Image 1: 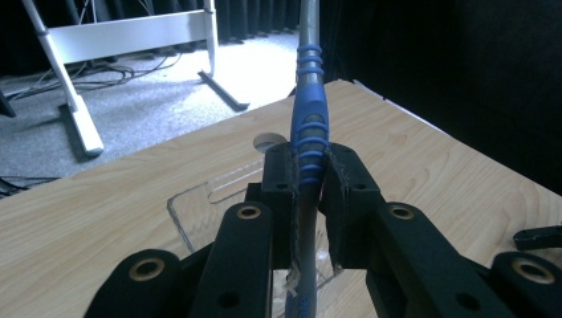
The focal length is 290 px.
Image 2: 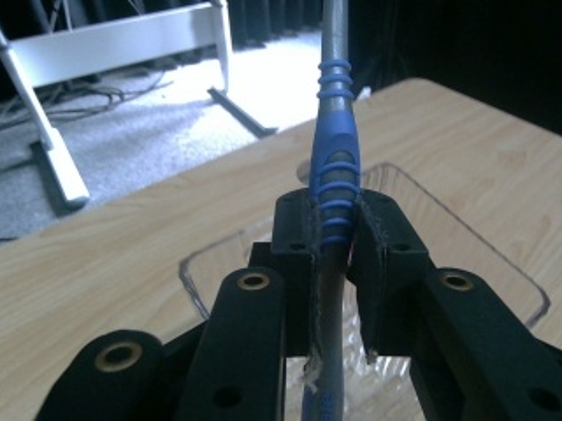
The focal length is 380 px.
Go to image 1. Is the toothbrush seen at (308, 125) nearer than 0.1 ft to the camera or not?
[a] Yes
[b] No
b
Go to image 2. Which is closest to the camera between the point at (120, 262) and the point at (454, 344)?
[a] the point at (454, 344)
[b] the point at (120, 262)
a
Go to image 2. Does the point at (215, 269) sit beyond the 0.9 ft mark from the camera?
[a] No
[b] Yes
a
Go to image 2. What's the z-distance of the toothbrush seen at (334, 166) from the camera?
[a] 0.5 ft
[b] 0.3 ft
b
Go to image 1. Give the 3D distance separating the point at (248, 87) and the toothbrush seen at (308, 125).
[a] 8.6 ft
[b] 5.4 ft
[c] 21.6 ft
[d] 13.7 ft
b
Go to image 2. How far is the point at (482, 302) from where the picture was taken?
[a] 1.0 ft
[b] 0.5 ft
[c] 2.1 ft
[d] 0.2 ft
d
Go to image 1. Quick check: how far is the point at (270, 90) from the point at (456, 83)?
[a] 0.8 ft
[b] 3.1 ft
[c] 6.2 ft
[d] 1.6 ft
b
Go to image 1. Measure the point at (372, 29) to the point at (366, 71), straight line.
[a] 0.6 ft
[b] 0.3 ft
a
